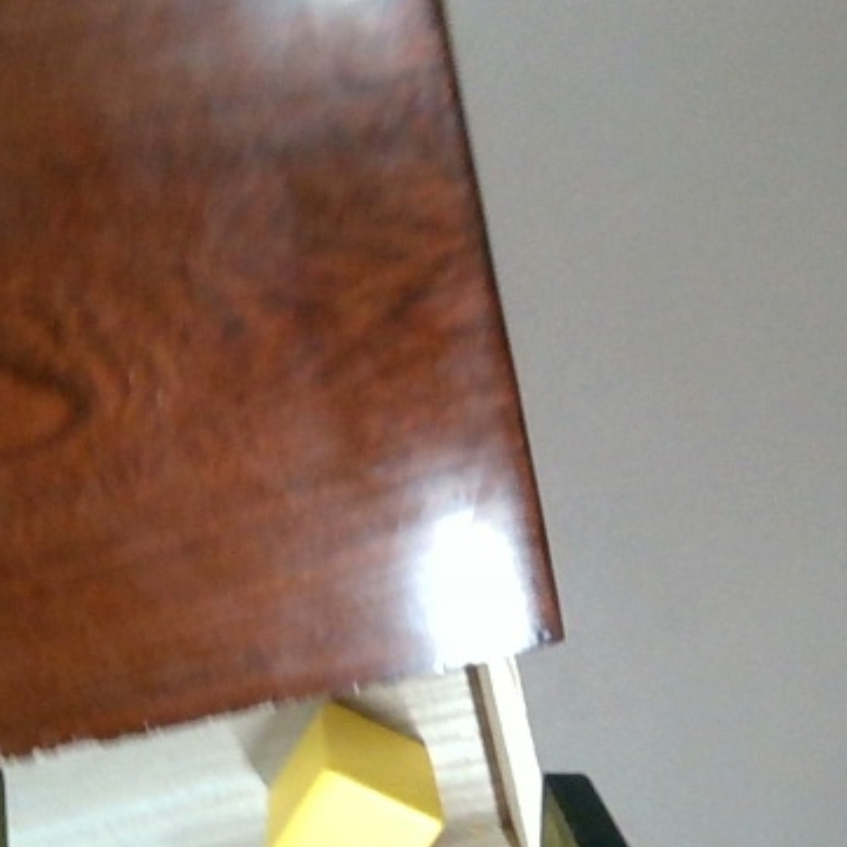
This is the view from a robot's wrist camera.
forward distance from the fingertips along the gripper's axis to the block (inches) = 6.0
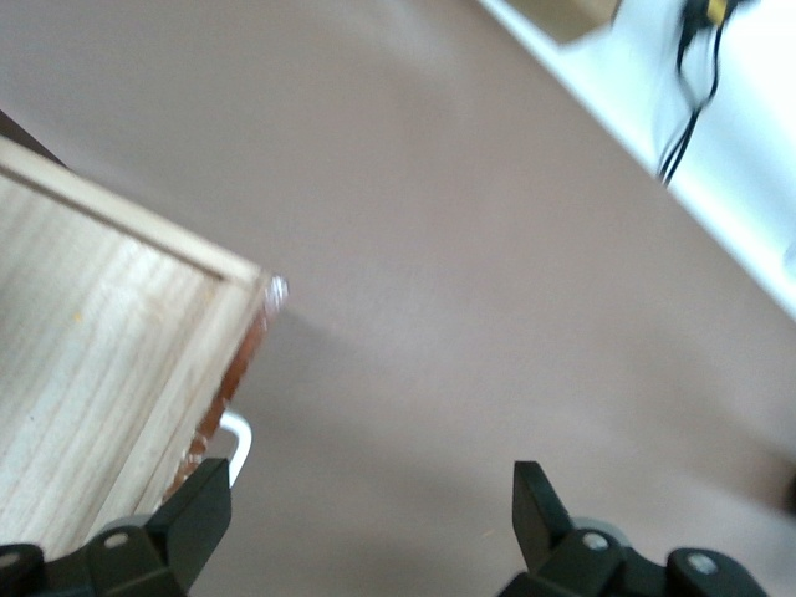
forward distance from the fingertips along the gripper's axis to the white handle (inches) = 9.6
